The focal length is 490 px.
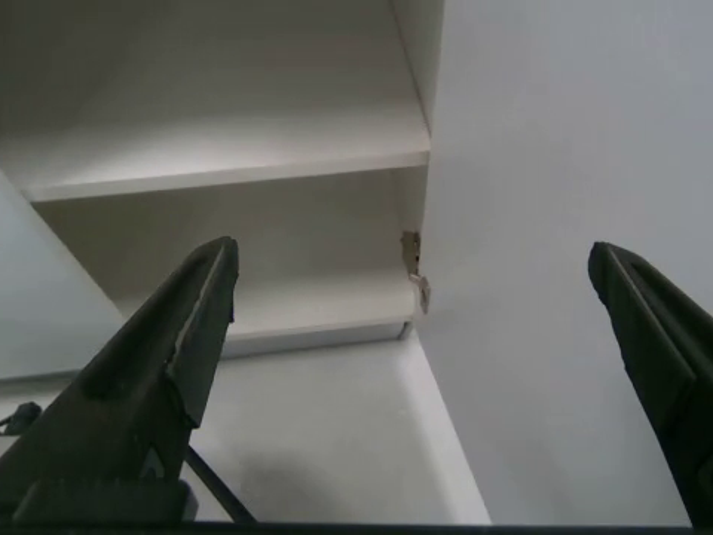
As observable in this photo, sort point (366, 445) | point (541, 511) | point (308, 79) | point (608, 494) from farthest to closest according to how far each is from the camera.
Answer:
1. point (366, 445)
2. point (308, 79)
3. point (541, 511)
4. point (608, 494)

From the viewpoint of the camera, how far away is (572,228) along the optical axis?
24.4 cm

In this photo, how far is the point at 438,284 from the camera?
513mm

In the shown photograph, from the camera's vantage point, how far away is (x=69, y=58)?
21.31 inches

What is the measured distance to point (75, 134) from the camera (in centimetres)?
48.0

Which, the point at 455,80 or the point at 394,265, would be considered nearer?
the point at 455,80

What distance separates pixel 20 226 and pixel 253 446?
40.2 cm

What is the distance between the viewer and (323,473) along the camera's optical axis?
65.9 centimetres

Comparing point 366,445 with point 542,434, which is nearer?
point 542,434

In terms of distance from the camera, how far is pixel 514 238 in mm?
312

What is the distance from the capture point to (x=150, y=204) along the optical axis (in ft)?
2.530

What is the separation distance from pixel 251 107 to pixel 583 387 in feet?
1.290

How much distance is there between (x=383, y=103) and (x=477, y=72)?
18.9 centimetres

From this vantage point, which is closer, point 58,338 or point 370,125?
point 370,125

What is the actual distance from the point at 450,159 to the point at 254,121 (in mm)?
202

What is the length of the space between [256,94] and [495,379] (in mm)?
363

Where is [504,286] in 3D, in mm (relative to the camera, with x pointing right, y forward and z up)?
(107, 346, -13)

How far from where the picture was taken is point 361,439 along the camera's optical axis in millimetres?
678

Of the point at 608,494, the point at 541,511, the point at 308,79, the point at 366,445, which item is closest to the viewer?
the point at 608,494

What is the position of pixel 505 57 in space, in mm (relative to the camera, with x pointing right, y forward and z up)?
(84, 268, 118)

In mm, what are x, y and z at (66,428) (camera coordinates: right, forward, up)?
(-42, 72, -23)

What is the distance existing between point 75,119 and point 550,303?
1.557 ft

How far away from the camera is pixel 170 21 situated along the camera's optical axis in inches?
22.84
